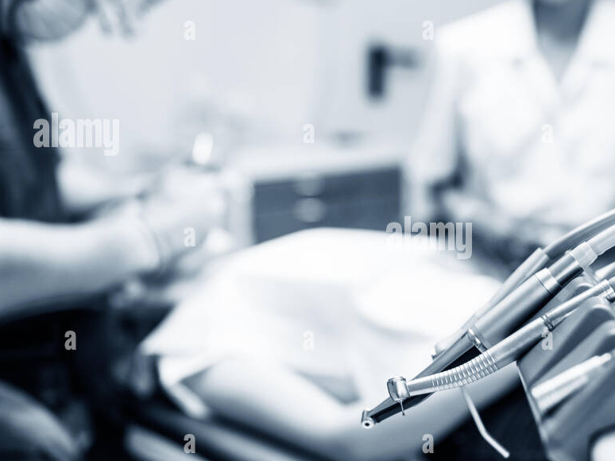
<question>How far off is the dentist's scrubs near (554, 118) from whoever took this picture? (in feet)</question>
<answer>About 5.2 feet</answer>
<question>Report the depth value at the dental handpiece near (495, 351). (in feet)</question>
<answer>About 2.3 feet</answer>
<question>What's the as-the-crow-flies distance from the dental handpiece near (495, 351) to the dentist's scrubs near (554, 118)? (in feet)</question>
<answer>About 3.0 feet</answer>
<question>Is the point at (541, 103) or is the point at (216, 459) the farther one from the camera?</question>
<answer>The point at (541, 103)</answer>
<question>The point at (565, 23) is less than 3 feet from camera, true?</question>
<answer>No</answer>
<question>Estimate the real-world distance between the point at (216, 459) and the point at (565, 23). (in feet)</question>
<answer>About 2.9 feet</answer>
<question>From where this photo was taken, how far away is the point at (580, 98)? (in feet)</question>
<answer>About 5.2 feet</answer>
